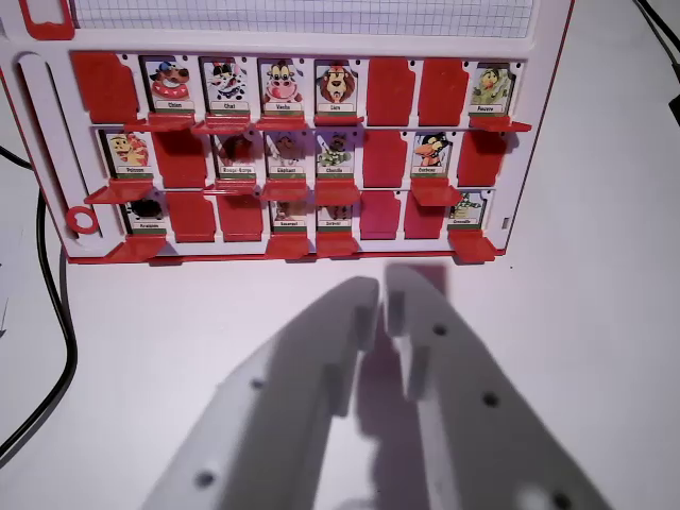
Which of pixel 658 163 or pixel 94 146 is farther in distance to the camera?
pixel 658 163

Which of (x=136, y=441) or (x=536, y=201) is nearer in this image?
(x=136, y=441)

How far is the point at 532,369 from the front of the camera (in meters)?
0.26

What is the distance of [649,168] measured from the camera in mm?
313

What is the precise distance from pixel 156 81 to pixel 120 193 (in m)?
0.07

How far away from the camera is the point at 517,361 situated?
0.26 m

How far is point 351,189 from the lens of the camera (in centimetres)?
23.1

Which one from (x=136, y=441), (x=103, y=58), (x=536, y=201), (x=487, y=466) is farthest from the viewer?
(x=536, y=201)

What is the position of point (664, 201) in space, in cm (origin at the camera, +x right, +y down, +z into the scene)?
(26.8, -3.3, 30.4)

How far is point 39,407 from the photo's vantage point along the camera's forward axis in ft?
0.74

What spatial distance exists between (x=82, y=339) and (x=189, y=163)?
0.457ft

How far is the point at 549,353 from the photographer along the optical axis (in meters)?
0.26

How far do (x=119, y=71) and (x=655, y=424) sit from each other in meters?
0.40

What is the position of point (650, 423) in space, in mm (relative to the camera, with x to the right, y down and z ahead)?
(208, 123, 245)

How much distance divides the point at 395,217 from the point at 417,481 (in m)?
0.16

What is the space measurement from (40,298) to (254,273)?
0.14 metres

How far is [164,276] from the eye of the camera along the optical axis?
0.26 metres

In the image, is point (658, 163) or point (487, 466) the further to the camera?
point (658, 163)

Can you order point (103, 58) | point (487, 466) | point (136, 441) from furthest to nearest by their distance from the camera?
point (136, 441) → point (103, 58) → point (487, 466)

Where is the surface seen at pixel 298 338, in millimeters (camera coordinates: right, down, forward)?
(-9, 20, 76)

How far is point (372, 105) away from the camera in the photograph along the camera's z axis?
216 millimetres

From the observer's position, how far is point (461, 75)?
0.700 feet

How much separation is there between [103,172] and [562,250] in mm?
327
